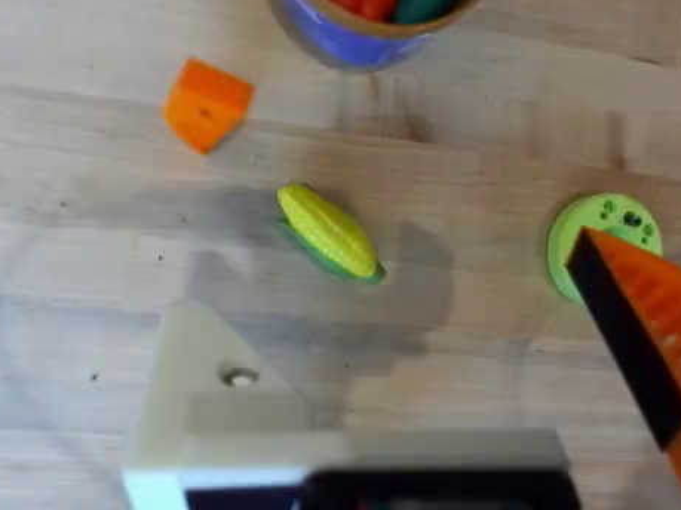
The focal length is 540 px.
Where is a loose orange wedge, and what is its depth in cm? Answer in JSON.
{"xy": [208, 104], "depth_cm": 42.4}
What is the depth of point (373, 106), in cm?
48.8
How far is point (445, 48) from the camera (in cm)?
50.2
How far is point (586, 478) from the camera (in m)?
0.505
